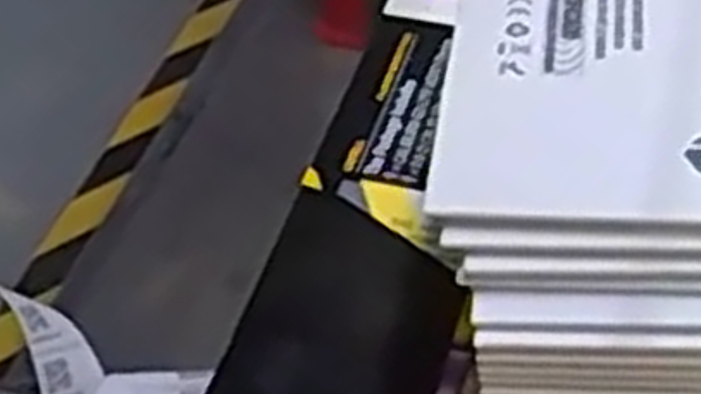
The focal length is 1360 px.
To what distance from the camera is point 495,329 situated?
22.1cm

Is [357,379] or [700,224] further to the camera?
[357,379]

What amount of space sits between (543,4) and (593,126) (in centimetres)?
4.0

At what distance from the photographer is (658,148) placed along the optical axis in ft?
0.76

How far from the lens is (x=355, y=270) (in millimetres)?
281

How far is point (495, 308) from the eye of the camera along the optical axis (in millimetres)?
222

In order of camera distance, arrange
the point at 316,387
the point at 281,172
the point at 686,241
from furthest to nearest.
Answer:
the point at 281,172, the point at 316,387, the point at 686,241

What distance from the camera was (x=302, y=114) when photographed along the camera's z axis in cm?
164.9

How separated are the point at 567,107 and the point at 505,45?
0.02 meters

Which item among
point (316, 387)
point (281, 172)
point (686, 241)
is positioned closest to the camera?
point (686, 241)

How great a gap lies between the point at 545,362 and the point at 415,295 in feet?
0.19

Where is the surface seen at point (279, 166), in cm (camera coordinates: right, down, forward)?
(-8.3, -3.7, 163.8)

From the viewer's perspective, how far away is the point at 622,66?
25.1 cm

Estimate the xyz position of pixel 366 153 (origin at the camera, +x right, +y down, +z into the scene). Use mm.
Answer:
(4, -10, 303)

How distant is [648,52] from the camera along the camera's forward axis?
0.829 feet

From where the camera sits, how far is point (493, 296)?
22.3 centimetres

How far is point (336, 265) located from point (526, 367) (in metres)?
0.07

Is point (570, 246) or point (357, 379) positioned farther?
point (357, 379)

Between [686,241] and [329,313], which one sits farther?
[329,313]

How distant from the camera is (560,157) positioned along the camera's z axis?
230 mm

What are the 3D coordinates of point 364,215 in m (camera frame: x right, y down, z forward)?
(0.003, 0.004, 0.290)

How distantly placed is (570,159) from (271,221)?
142.1cm

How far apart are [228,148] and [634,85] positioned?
4.640 feet
